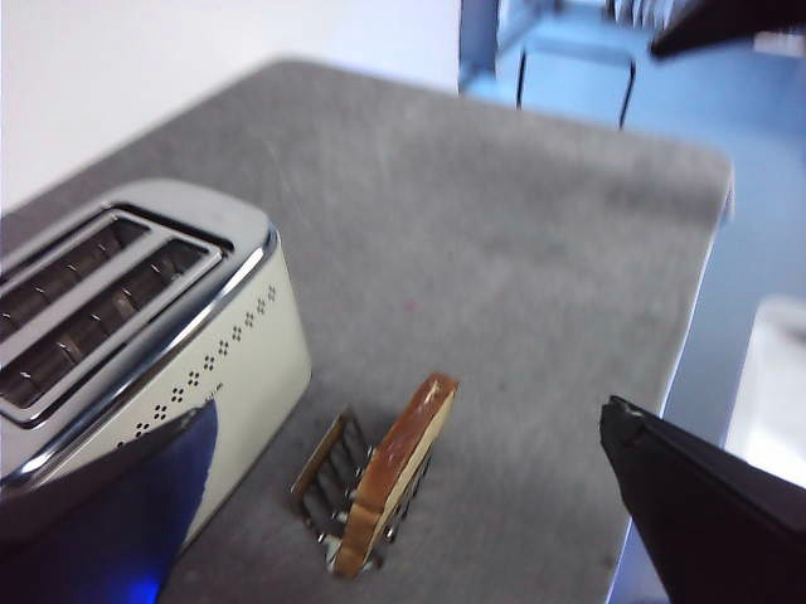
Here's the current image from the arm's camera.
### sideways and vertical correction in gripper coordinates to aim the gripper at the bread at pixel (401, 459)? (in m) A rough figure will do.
Left: 0.01m and down: 0.11m

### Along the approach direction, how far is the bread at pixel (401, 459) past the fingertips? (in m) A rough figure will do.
Around 0.14m

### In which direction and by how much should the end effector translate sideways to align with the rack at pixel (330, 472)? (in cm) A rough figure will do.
Left: 7cm

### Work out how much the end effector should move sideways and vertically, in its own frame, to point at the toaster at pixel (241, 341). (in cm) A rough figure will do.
Left: 11cm and down: 8cm

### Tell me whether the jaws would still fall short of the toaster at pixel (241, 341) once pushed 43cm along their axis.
No

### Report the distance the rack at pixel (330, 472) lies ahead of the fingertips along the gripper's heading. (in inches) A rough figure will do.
Around 10in

